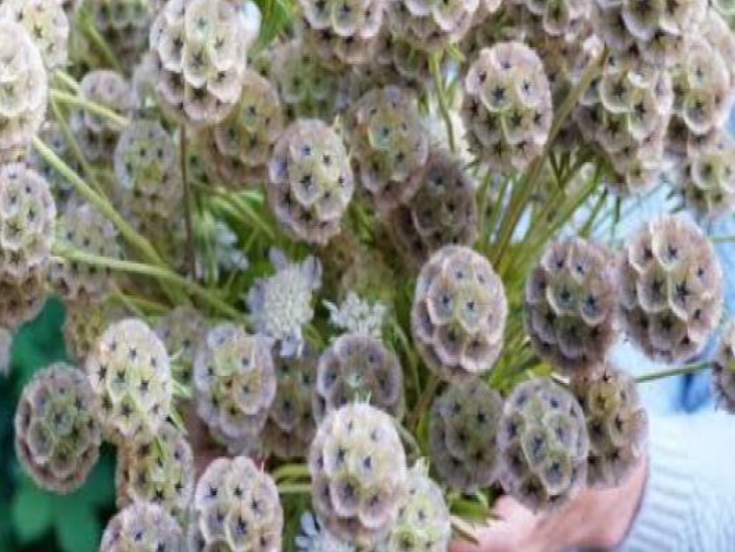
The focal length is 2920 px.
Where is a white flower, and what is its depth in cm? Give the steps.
Pixel: (284, 301)
Endpoints: (279, 352), (294, 261)
Apparent size = sqrt((294 - 279)^2 + (352 - 261)^2) = 92 px
Physical size ≈ 4.2 cm
Distance from the camera = focal length * physical size / apparent size = 2920 * 4.2 / 92 = 133.3 cm
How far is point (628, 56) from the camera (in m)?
1.21
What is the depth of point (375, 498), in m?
1.18
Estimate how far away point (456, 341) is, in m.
1.24
